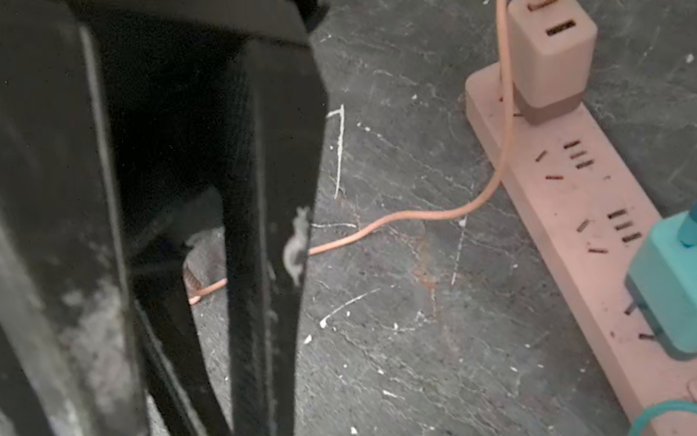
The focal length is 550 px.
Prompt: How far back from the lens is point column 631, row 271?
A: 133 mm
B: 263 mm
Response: B

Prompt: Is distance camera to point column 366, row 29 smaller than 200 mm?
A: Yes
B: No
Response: B

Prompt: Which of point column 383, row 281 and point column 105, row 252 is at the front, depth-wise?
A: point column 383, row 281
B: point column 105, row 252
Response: B

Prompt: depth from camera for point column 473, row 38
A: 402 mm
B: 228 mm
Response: A

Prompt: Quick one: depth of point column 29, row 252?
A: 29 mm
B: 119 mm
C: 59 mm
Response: C

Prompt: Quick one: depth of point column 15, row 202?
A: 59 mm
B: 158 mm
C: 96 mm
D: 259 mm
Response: A

